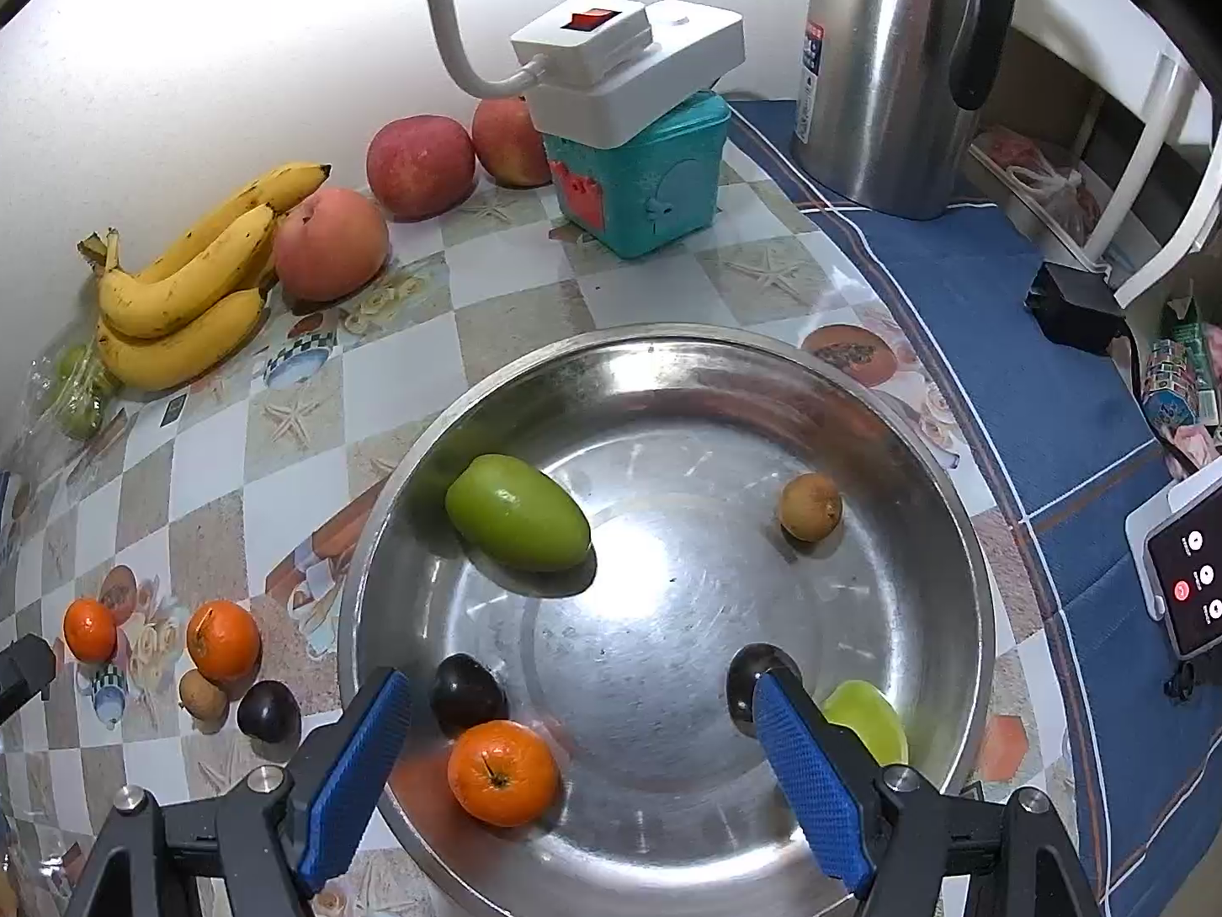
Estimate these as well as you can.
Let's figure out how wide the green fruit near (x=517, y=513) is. 36 millimeters
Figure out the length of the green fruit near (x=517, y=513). 56 millimeters
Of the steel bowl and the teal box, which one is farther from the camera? The teal box
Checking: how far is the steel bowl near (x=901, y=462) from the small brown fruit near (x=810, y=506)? 43 millimeters
